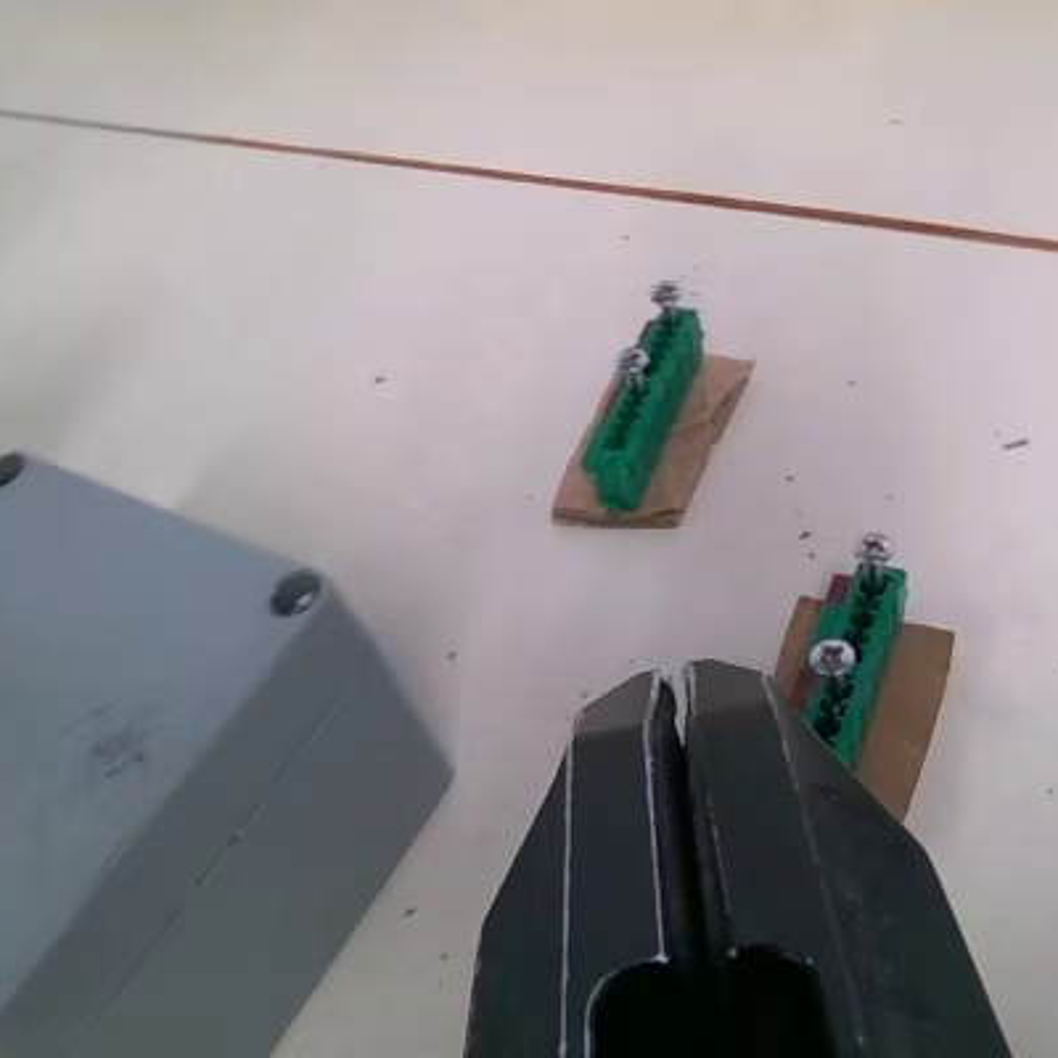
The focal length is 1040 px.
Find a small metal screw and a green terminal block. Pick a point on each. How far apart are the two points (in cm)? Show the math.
Small metal screw: at (294, 596), depth ~ 13.7 cm
Green terminal block: at (636, 429), depth ~ 19.6 cm
Gap in the image plane ~ 5.7 cm
Depth gap = 19.6 - 13.7 = 5.9 cm
Total distance = sqrt(gap in the image plane**2 + depth gap**2) = sqrt(5.7**2 + 5.9**2) = 8.2 cm
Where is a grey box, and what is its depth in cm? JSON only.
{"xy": [99, 778], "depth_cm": 12.2}
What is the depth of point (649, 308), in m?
0.230
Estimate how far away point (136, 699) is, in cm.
12.7
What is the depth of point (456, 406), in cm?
21.8
